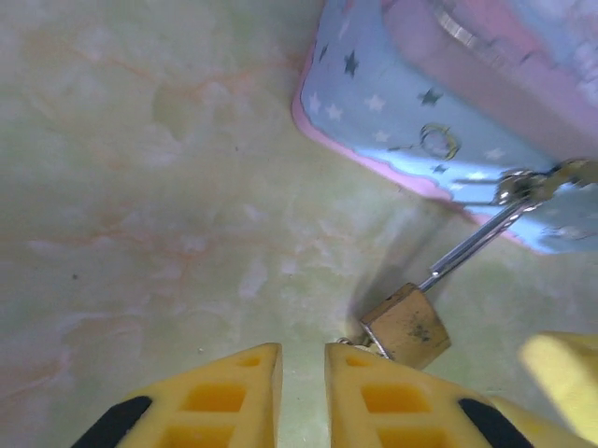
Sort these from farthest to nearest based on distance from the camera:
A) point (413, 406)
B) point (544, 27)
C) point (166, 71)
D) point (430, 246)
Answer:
point (430, 246), point (166, 71), point (544, 27), point (413, 406)

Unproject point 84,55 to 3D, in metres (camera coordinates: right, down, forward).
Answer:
(-0.069, -0.054, 0.116)

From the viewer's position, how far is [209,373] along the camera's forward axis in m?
0.073

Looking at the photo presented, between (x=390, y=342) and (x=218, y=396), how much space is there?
0.264 ft

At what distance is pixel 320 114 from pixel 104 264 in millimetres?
90

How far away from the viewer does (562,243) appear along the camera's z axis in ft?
0.543

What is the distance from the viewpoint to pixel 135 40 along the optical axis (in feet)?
0.408

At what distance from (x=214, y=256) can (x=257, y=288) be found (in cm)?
1.9

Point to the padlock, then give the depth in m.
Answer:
[408,325], 0.137 m

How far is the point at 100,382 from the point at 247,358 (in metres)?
0.055

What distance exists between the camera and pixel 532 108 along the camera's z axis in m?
0.095

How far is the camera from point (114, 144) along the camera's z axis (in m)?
0.117

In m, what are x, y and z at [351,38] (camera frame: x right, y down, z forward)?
(0.015, -0.053, 0.105)

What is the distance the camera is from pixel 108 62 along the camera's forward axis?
0.392 ft

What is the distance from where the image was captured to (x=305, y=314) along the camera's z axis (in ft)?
0.448

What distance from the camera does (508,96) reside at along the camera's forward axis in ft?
0.307

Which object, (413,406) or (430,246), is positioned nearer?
(413,406)

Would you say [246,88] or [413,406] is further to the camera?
[246,88]
